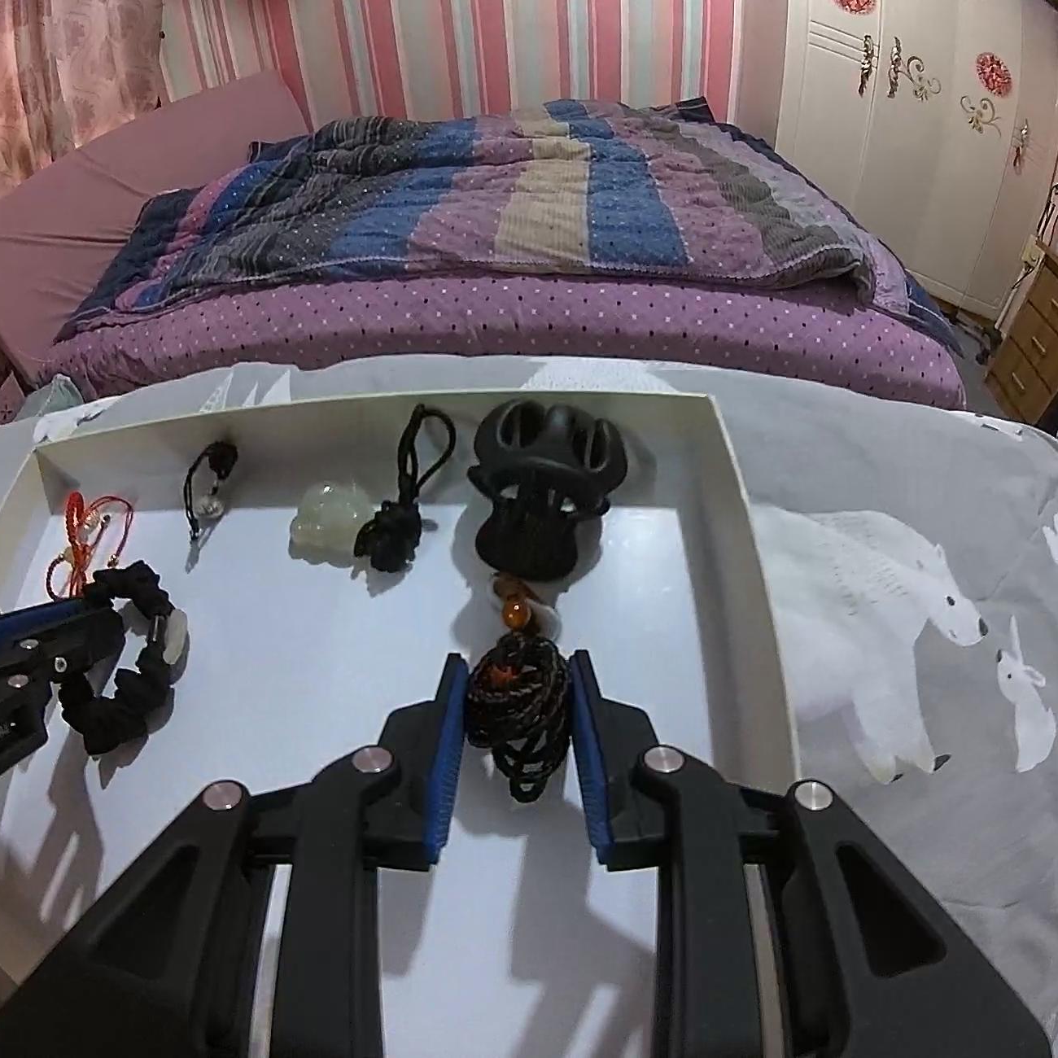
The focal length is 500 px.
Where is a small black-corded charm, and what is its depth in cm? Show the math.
Position in the image: (392, 534)
Edges: (375, 569), (444, 413)
Span in pixels = sqrt((444 - 375)**2 + (569 - 413)**2) = 171 px
Actual span ~ 5.6 cm
Depth = focal length * actual span / span in pixels = 500 * 5.6 / 171 = 16.4 cm
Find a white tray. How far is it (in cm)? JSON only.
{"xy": [514, 949], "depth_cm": 9.9}
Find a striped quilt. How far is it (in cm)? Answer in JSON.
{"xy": [569, 185], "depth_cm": 90.1}
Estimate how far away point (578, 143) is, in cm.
108.8
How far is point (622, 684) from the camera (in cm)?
13.9
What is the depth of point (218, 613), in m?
0.16
